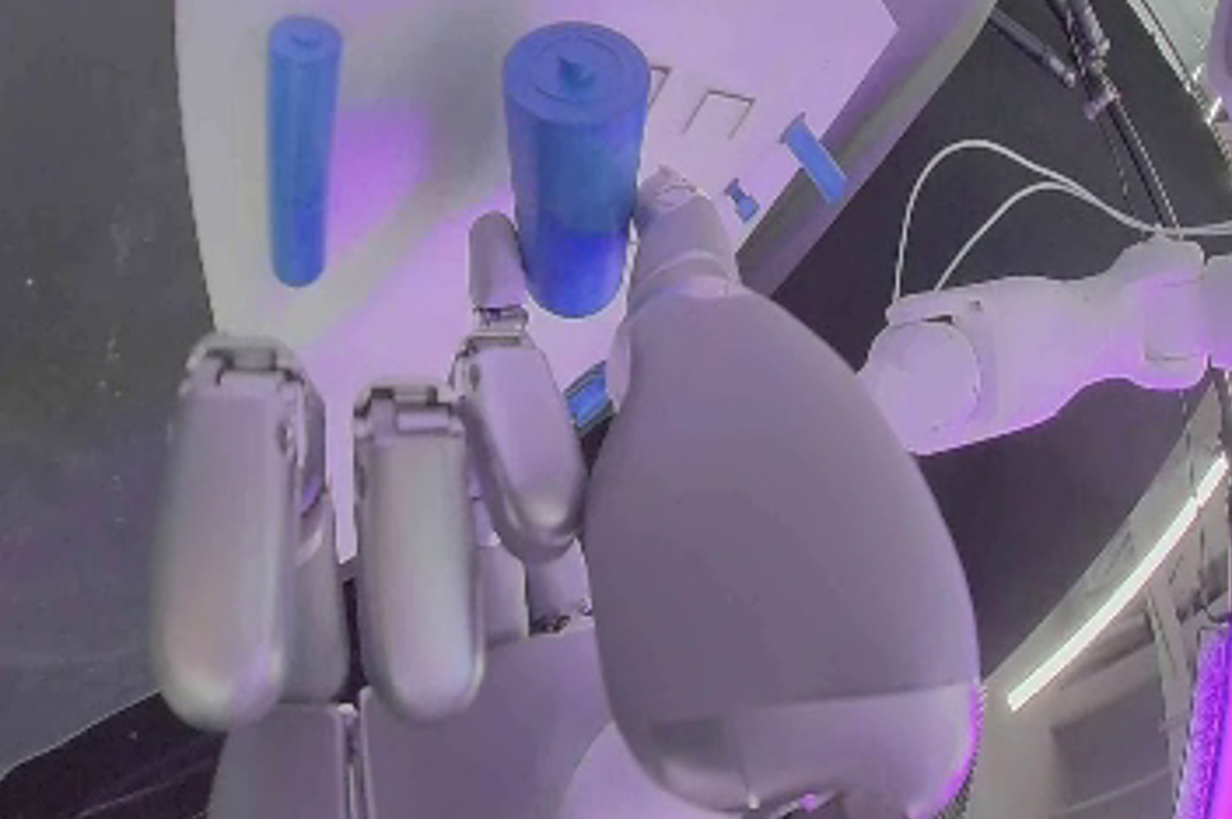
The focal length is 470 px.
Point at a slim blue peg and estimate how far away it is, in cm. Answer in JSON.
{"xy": [299, 145], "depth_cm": 7.8}
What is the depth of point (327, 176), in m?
0.089
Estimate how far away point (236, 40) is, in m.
0.065
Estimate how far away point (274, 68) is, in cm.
6.7
